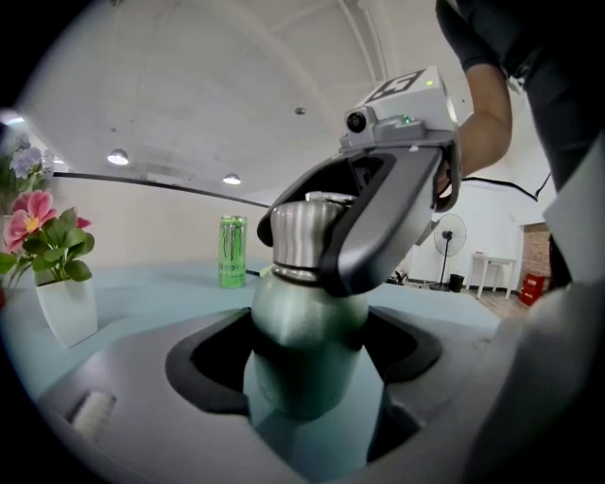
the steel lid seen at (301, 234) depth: 8 cm.
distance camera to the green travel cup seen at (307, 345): 7 cm.
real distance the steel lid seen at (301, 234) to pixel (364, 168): 8 cm.
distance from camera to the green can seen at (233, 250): 25 cm.
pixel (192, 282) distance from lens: 25 cm.
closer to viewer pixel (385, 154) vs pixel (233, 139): Pixel (385, 154).
